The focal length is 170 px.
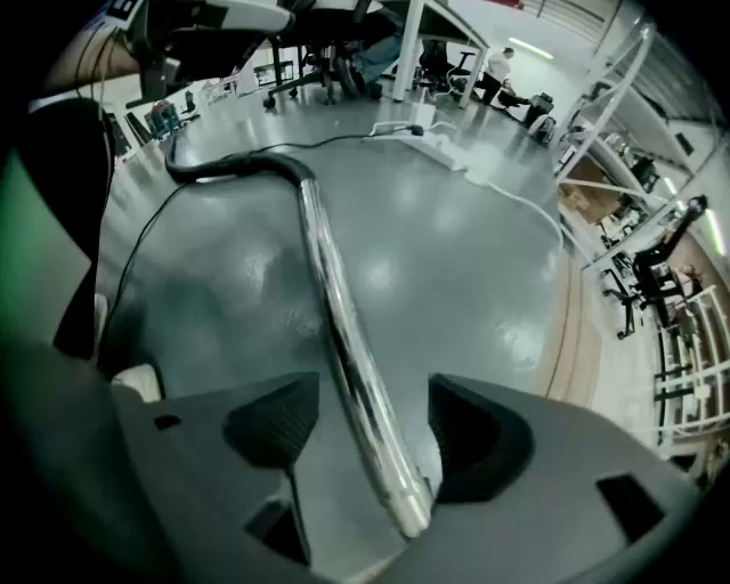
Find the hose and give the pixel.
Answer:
(217, 169)

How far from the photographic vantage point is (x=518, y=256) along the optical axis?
255mm

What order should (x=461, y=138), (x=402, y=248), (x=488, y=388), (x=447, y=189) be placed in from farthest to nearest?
(x=461, y=138) > (x=447, y=189) > (x=402, y=248) > (x=488, y=388)

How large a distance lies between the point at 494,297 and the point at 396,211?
202 mm

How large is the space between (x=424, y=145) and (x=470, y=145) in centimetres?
28.9

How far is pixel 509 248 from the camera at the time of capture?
26.1 centimetres

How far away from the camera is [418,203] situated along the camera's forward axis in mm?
284

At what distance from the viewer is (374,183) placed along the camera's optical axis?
302 mm

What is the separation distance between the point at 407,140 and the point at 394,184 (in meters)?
0.222

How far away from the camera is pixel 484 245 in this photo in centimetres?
25.6

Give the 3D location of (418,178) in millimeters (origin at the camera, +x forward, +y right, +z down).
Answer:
(319, 94, -230)

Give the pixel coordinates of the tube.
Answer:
(341, 319)

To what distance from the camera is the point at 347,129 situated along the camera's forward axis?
1.407 ft

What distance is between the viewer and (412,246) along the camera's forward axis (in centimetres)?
24.4

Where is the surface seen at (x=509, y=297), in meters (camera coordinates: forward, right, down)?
(0.221, 0.206, 0.013)

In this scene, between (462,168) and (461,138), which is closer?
(462,168)

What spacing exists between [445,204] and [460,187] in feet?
0.290

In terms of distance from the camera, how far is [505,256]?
0.826 feet

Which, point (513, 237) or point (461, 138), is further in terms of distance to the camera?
point (461, 138)
